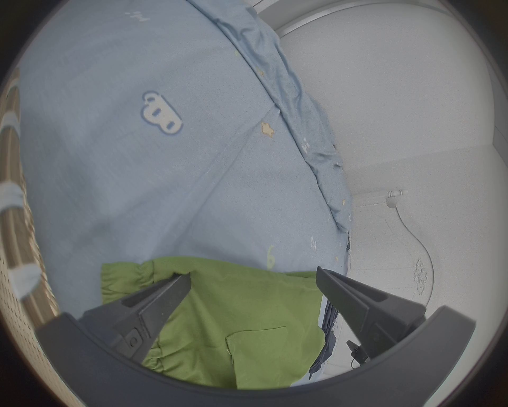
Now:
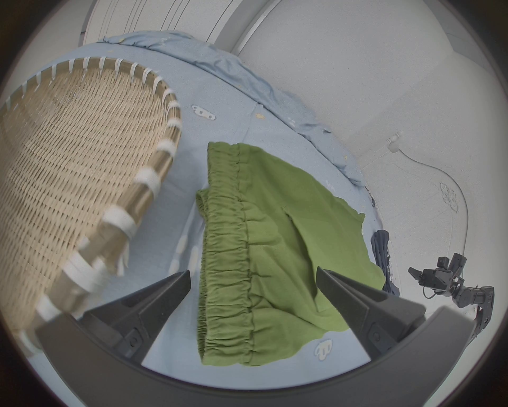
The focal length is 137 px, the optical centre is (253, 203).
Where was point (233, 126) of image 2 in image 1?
[207, 152]
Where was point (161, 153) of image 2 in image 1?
moved
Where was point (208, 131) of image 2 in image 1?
[144, 167]
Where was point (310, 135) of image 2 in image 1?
[319, 168]
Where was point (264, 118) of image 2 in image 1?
[272, 134]
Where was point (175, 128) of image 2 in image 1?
moved
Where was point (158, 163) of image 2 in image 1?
moved
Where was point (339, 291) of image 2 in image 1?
on the gripper
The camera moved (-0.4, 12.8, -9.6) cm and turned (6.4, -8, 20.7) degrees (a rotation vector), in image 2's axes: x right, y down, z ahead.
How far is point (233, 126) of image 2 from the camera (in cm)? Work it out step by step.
Match in image 1: (207, 152)
Lens distortion: too large to triangulate
Depth by eye ≈ 24.5 cm
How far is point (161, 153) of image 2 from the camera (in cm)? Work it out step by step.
Match in image 1: it moved, so can't triangulate
Depth by eye ≈ 6.6 cm
